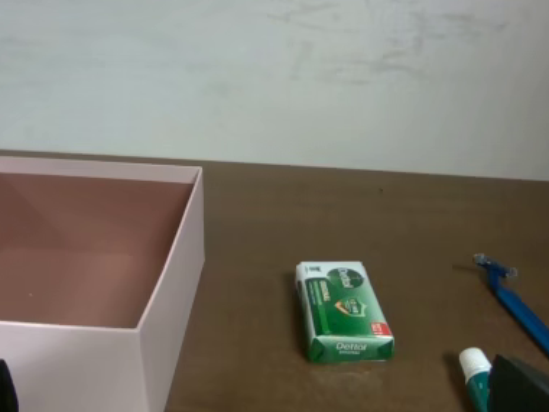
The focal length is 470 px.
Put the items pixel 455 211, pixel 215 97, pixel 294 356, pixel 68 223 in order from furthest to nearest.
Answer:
pixel 215 97 → pixel 455 211 → pixel 68 223 → pixel 294 356

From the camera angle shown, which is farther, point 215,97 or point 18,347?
point 215,97

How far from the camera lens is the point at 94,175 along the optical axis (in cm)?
38.0

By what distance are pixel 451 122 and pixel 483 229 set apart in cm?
15.8

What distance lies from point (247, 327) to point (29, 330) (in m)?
0.174

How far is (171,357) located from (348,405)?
116mm

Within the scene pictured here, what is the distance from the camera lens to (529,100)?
584mm

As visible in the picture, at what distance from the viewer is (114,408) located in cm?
23.6

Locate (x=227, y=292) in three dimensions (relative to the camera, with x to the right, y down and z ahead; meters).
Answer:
(-0.040, 0.072, 0.388)

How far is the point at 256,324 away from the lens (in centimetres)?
35.6

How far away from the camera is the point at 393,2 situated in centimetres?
53.7

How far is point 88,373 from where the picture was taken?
0.730 ft

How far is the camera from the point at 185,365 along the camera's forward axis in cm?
31.4

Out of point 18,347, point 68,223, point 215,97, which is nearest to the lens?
point 18,347

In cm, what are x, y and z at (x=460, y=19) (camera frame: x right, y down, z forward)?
(20.7, -20.9, 54.4)

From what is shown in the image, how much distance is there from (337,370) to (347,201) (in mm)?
260

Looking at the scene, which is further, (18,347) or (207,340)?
(207,340)

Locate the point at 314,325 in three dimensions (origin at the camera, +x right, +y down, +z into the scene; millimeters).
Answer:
(27, 82, 321)

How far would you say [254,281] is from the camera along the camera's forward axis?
403 mm

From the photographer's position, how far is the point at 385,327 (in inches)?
12.79

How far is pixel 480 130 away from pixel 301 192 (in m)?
0.242

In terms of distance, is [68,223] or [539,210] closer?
[68,223]

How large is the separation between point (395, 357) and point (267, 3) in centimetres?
40.7
